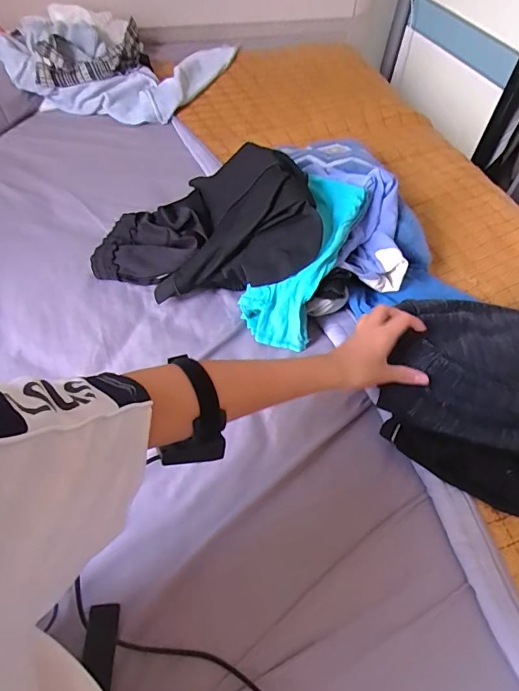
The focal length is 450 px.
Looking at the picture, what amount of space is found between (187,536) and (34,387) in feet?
1.069

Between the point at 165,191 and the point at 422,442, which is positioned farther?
the point at 165,191

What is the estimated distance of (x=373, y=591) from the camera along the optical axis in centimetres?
52.5

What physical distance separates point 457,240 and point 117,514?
0.841m

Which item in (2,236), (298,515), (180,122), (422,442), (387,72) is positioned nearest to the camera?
(298,515)

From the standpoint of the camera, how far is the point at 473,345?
24.74 inches

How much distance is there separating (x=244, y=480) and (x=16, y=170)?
0.781m

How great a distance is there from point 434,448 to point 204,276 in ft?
1.399

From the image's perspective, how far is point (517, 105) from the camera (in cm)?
151.1

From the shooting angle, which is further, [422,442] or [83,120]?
[83,120]

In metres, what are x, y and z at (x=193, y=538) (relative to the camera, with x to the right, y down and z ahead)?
(-0.080, 0.231, 0.542)

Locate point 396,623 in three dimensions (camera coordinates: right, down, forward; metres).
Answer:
(0.154, 0.312, 0.506)

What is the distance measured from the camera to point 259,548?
538 millimetres

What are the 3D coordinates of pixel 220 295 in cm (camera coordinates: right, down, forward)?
(-6.8, -8.8, 80.1)

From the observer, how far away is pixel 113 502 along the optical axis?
0.335m

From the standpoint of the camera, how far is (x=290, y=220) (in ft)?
2.282

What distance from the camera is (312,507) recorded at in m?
0.571

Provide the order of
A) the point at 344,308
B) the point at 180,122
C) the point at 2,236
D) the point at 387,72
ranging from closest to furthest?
the point at 344,308 < the point at 2,236 < the point at 180,122 < the point at 387,72

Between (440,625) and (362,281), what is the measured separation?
0.471 metres

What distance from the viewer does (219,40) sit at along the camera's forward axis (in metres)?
1.419

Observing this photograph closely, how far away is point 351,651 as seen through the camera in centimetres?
49.0

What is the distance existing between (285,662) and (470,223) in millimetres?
874
